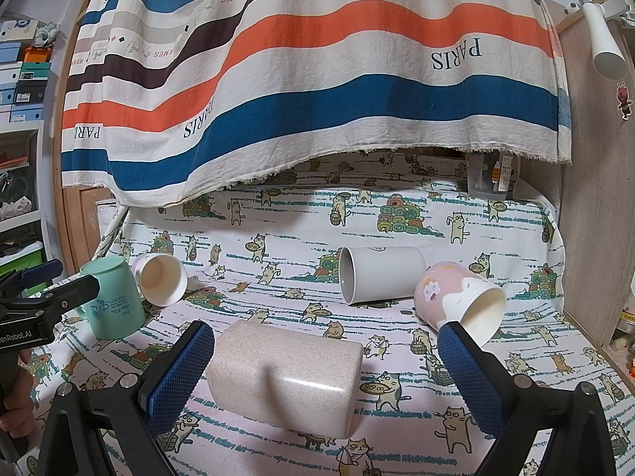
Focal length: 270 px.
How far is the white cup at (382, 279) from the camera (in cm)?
36.9
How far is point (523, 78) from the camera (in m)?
0.263
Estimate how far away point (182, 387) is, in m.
0.072
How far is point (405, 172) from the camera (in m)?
0.546
